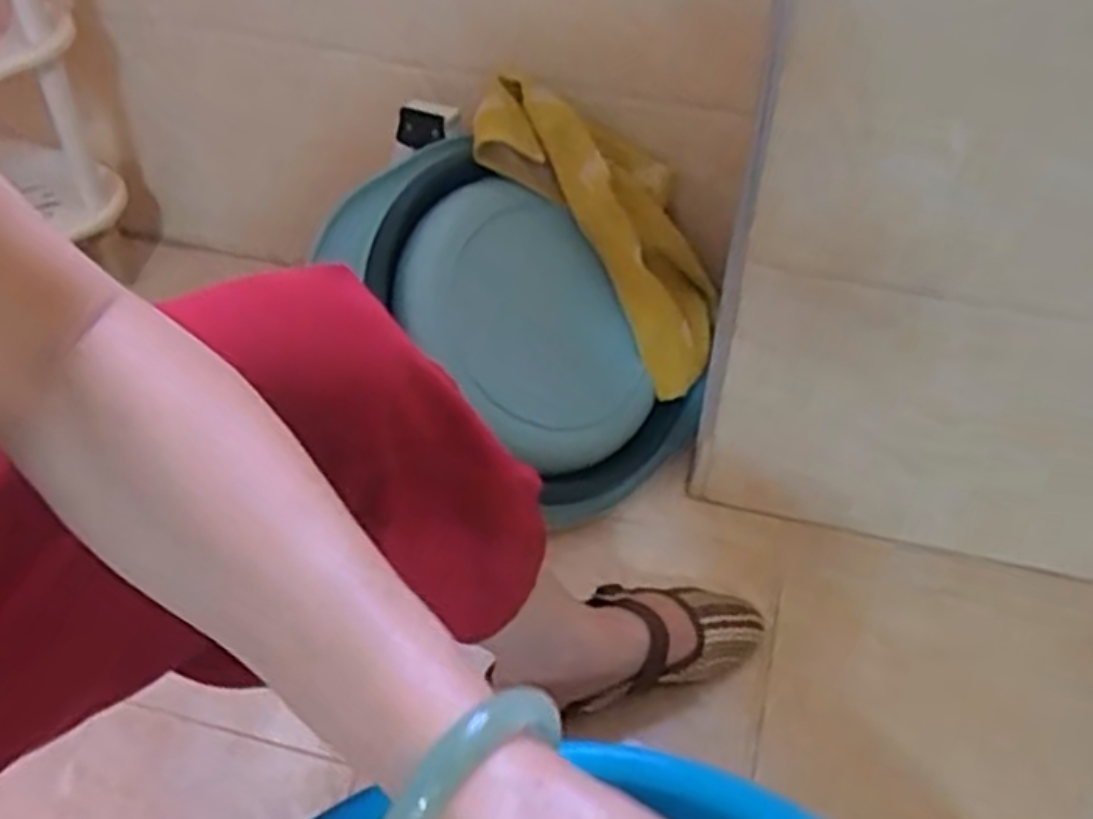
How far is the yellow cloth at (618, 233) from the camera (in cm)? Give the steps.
Edge pixels: (495, 77), (709, 358)
Real span ≈ 34.3 cm
Span in pixels = √((709 − 495)² + (358 − 77)²) = 353 px
Focal length ≈ 1000 px
Distance = focal length × real span ÷ span in pixels = 1000 × 34.3 ÷ 353 = 97.2 cm
